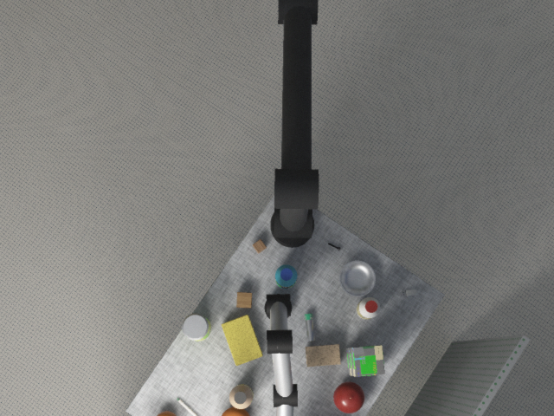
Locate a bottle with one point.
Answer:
[286,276]

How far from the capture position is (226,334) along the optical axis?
2.568 meters

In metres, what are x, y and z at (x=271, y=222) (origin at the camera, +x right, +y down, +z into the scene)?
(-0.015, 0.037, 2.617)

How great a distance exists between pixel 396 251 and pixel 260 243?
105.2 cm

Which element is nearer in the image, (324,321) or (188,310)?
(324,321)

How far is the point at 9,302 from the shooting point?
352.6 cm

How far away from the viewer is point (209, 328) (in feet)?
8.235

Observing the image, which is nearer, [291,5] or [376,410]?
[291,5]

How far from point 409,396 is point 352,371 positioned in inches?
43.14

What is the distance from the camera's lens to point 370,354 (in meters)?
2.385

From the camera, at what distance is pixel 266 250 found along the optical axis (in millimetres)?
2640

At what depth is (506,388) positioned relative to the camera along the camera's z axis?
348.9 cm

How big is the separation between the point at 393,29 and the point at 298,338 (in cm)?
150.1

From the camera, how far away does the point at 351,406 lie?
99.01 inches

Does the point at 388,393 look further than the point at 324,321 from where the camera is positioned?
Yes

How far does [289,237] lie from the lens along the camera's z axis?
253.1cm

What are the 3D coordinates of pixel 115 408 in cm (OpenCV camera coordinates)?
(-55.5, 68.9, 347.4)

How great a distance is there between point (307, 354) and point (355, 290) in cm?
20.9
